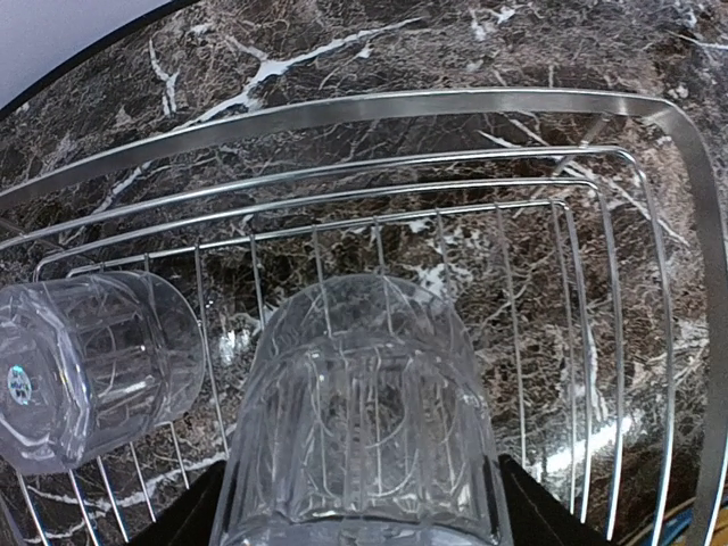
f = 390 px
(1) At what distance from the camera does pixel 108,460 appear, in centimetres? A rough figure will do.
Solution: 20
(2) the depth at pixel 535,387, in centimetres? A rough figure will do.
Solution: 20
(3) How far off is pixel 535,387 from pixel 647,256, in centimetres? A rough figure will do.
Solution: 11
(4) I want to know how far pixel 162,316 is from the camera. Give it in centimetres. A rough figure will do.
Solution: 16
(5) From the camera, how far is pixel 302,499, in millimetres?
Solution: 69
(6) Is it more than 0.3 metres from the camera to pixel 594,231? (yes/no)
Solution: No
